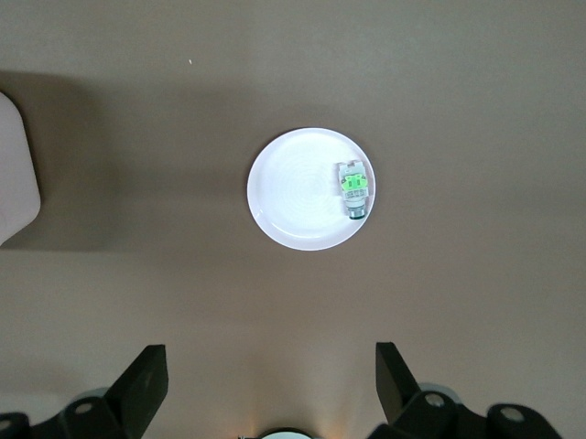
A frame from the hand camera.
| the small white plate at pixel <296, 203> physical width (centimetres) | 18.3 |
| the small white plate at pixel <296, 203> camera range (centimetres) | 52.8 |
